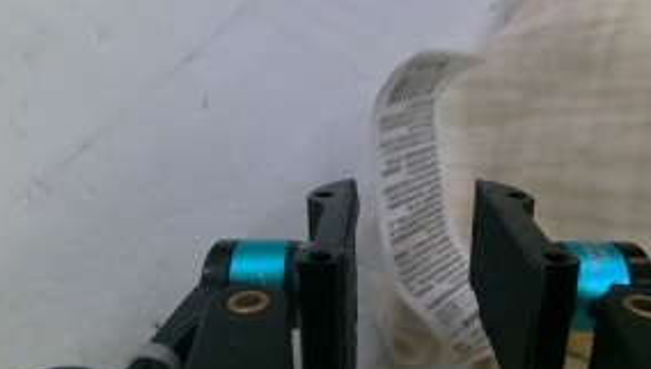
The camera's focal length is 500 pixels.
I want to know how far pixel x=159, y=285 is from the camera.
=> about 12.7 cm
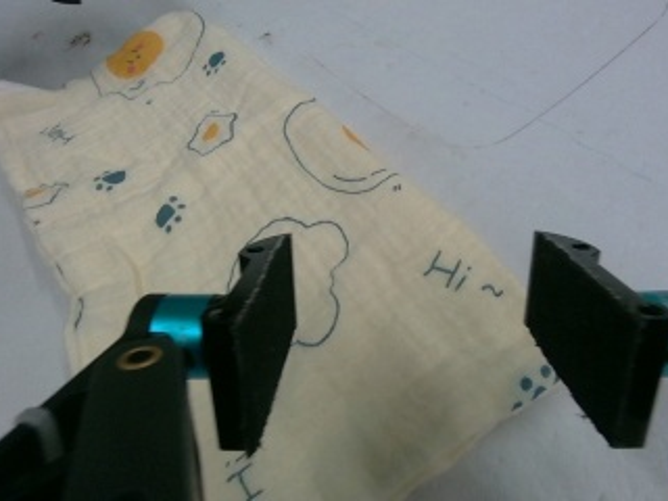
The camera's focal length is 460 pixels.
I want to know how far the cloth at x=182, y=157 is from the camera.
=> about 22.9 cm
